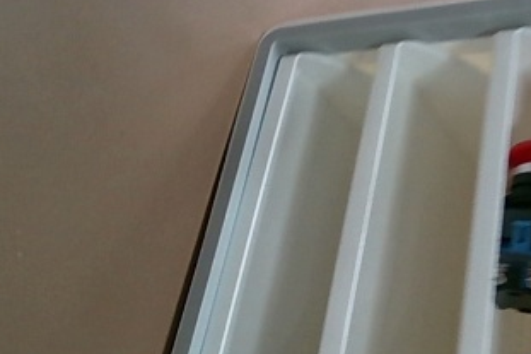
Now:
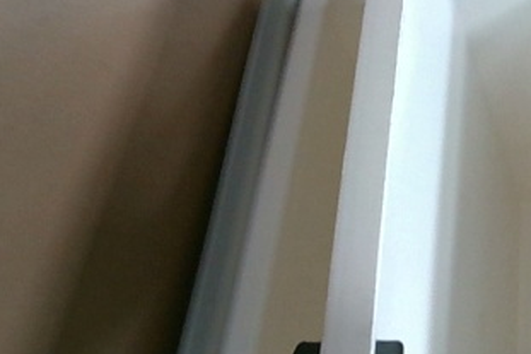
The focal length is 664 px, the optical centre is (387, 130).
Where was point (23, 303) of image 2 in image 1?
[64, 300]
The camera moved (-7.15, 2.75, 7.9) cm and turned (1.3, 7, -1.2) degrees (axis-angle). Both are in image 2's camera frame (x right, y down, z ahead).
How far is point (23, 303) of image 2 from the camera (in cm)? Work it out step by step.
Same point in image 1: (64, 300)
Lens distortion: small
Corrected for the turn = (64, 300) rotated by (-1.3, -7, 1.2) degrees = (-50, 321)
Shift in x = -50 - 23 = -73 px
Pixels from centre = -50 - 387 = -437 px
Depth = (focal length * move right - pixels from centre * move ahead) / shift = (664 * (-7.15) - (-437) * 7.9) / (-73) = (-4747.6 - (-3452.3)) / (-73) = -1295.3 / (-73) = 17.7 cm
